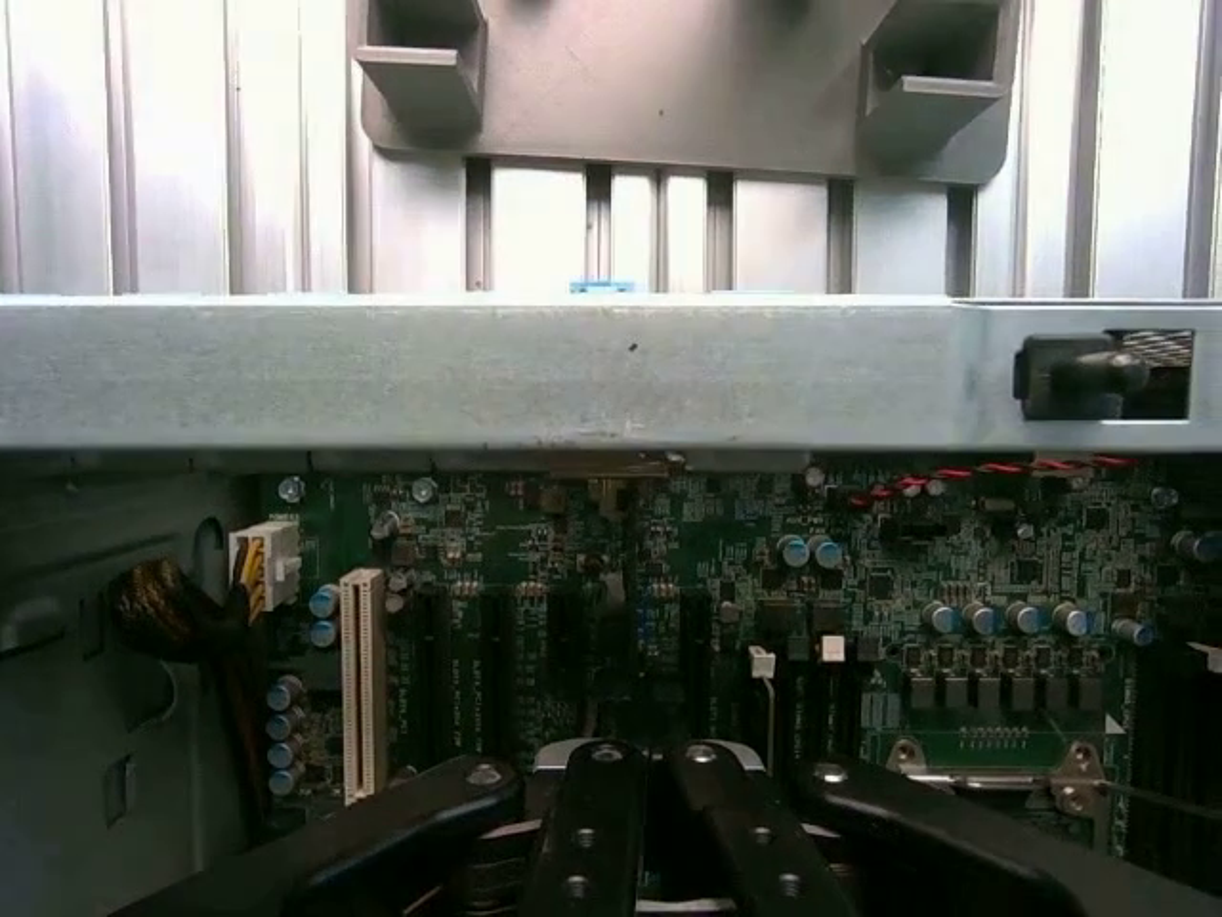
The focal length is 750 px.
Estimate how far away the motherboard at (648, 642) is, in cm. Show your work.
Actual size ≈ 27.6 cm
Endpoints: (266, 632), (1138, 656)
Apparent size = √((1138 - 266)² + (656 - 632)²) = 872 px
Distance from the camera = focal length × actual size / apparent size = 750 × 27.6 / 872 = 23.7 cm
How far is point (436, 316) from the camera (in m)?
0.081
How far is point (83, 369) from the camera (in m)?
0.081
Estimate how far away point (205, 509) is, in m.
0.217
